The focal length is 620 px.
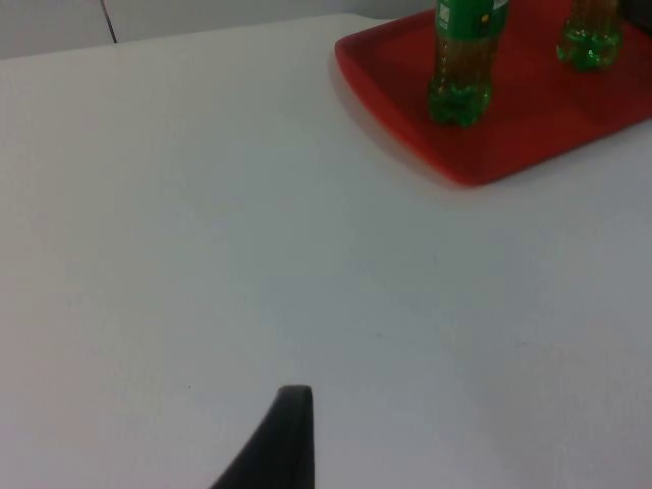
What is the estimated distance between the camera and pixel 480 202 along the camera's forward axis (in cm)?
54.9

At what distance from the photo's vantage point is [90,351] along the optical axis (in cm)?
46.2

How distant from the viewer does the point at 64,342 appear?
1.536 feet

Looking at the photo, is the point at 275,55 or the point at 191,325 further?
the point at 275,55

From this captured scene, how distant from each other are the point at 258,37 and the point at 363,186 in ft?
0.899

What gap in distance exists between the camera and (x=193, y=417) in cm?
42.7

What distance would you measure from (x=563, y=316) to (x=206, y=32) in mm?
516

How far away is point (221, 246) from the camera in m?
0.525

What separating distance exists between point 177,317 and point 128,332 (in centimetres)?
3.7

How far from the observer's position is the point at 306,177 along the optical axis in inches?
22.68

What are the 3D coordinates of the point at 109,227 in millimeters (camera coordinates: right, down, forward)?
(-190, -24, 542)

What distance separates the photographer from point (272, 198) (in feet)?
1.837

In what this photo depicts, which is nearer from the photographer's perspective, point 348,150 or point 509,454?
point 509,454

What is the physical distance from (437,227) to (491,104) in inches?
6.90

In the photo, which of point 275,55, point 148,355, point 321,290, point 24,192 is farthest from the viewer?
point 275,55

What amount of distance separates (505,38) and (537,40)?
3.4 cm

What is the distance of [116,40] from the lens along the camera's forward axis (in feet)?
2.358

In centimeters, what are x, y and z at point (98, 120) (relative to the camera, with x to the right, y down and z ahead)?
(-23.4, -13.6, 63.6)

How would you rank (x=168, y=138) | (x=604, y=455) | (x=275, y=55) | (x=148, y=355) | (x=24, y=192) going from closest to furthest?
(x=604, y=455)
(x=148, y=355)
(x=24, y=192)
(x=168, y=138)
(x=275, y=55)

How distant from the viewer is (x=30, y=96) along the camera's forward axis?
0.666 meters

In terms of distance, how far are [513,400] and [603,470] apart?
0.220 feet

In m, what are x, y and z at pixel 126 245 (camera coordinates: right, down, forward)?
(-0.171, -0.009, 0.529)

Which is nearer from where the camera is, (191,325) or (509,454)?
(509,454)
